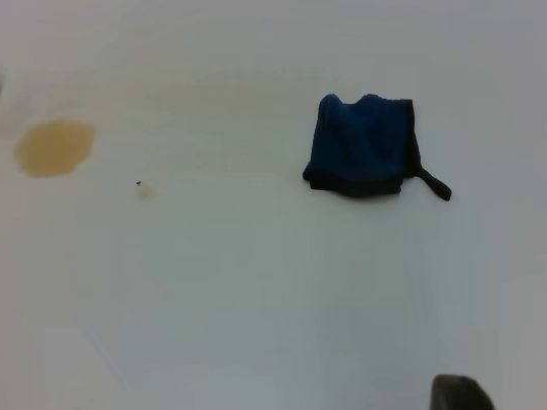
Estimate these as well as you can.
Q: If a robot asked for the rightmost of the stain and the rag picked the stain, did it make a mistake?
A: yes
Q: Suppose the rag got nudged directly toward the stain. Would it move to the left or right in the image?
A: left
